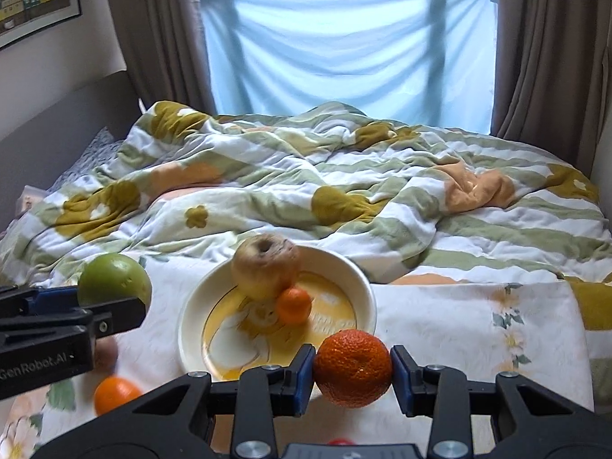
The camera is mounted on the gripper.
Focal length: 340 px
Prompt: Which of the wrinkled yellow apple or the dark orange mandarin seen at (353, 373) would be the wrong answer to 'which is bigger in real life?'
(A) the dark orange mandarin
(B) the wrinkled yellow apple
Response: (A) the dark orange mandarin

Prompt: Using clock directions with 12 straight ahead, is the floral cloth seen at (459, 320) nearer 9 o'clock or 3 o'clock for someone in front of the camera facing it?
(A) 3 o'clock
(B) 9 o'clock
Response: (B) 9 o'clock

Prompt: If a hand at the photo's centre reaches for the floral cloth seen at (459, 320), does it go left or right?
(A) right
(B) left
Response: (A) right

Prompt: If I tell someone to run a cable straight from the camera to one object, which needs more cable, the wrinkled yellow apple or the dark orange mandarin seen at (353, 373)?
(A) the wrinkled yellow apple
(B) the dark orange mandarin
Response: (A) the wrinkled yellow apple

